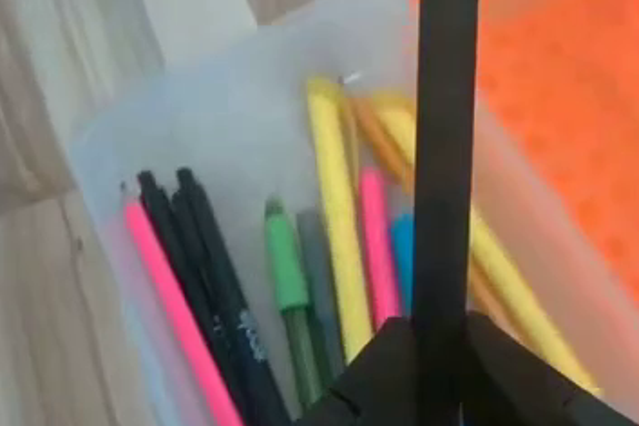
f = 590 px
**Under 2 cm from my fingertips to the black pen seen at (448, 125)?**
no

